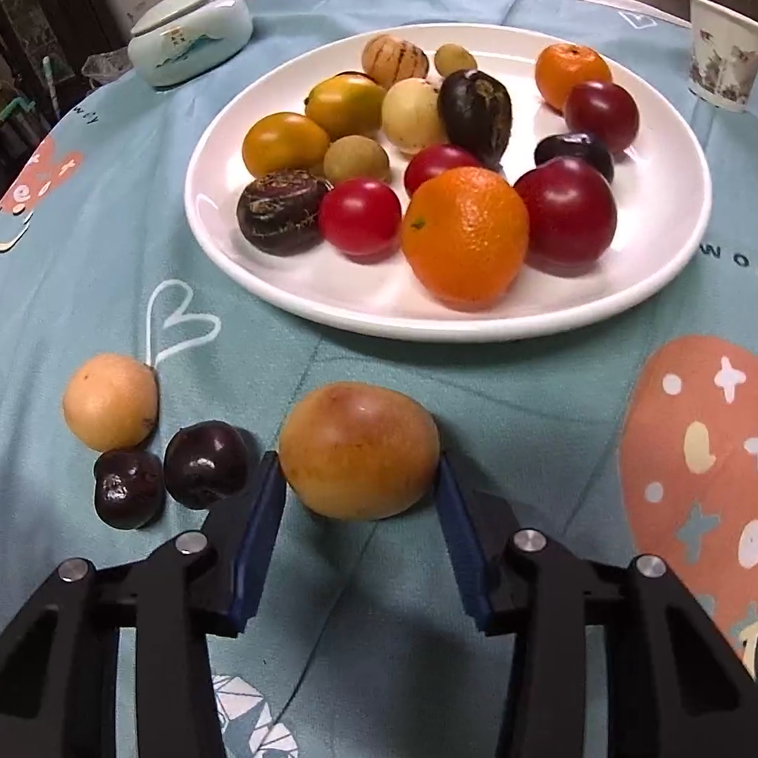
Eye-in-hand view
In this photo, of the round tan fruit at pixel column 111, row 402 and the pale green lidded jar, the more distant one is the pale green lidded jar.
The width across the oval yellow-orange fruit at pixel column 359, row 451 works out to four centimetres.
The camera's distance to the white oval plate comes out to eleven centimetres.
